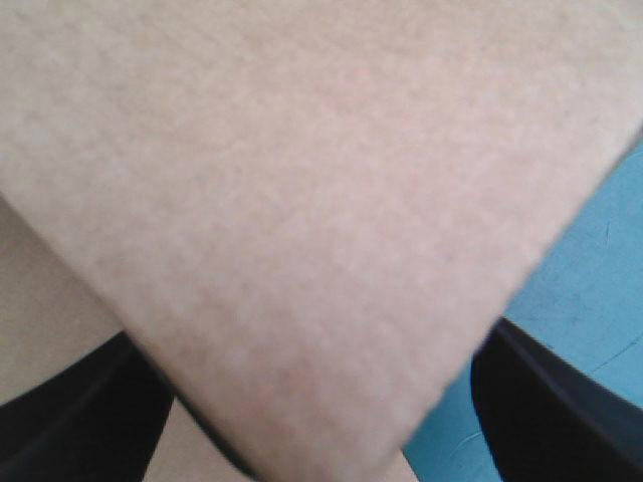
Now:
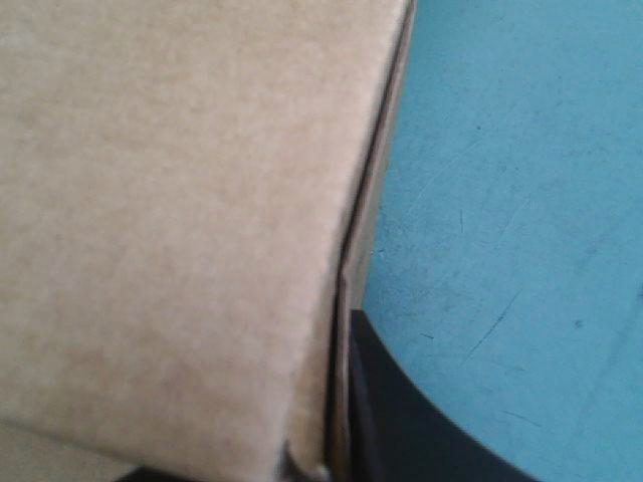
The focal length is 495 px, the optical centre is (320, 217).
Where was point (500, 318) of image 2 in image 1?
[632, 343]
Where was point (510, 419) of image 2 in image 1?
hidden
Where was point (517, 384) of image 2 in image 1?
hidden
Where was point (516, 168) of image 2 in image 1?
out of view
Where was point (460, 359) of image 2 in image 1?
hidden
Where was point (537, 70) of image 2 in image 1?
out of view
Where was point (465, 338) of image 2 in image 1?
[589, 356]
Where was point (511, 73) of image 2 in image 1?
out of view
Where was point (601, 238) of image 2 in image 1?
out of view
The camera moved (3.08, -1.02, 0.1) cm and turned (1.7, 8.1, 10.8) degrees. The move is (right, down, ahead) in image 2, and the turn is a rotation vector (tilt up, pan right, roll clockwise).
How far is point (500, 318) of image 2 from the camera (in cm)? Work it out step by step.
In image 1: (632, 343)
Lens distortion: small
With the camera's turn undone = (632, 343) rotated by (-1.7, -8.1, -10.8) degrees = (561, 298)
Shift in x = 561 - 500 = 61 px
Pixels from centre = 561 - 320 = 241 px
Depth = (focal length * move right - pixels from centre * move ahead) / shift = (495 * 3.08 - 241 * 0.1) / 61 = (1524.6 - 24.1) / 61 = 1500.5 / 61 = 24.6 cm
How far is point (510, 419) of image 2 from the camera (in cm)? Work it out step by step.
In image 1: hidden, so can't triangulate
Depth ~ 24.1 cm
